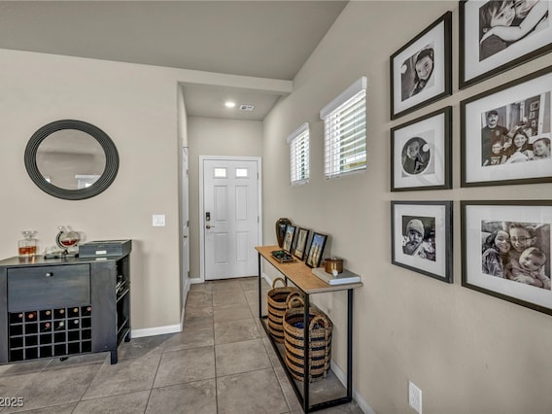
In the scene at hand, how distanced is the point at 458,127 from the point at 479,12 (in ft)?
1.33

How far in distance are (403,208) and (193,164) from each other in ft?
12.4

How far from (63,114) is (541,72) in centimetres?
343

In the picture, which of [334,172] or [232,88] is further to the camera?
[232,88]

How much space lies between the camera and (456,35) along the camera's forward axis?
3.66 ft

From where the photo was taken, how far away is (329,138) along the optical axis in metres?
2.31

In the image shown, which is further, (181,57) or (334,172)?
(181,57)

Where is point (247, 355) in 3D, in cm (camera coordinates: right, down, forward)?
(-25, 131, 246)

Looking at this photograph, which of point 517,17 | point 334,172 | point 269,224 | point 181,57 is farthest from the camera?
point 269,224

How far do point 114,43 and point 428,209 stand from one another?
2826mm

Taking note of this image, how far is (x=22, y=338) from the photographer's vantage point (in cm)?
223

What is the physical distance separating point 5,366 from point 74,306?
835mm

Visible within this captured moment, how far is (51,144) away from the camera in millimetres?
2662

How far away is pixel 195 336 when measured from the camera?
2838 mm

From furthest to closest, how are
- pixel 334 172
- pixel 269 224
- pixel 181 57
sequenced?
pixel 269 224
pixel 181 57
pixel 334 172

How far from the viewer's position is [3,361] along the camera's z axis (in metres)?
2.17

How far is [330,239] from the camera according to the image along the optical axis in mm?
2261

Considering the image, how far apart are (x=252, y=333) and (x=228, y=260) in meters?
2.03

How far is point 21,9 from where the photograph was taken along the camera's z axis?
2000 mm

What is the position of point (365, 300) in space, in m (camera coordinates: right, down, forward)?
(0.58, 0.60, 1.78)

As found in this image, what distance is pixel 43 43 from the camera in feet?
8.08

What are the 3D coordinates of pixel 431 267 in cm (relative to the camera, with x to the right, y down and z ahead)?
(71, 27, 125)

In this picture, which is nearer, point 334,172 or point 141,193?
point 334,172
